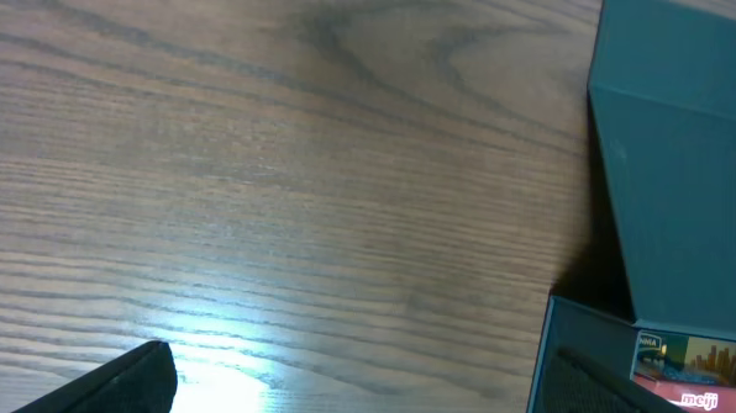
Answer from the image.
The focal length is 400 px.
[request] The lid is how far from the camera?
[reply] I'd say 316 millimetres.
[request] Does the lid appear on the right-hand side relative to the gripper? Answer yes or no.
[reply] Yes
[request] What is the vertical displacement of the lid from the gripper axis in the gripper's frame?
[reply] I'd say 45 millimetres up.
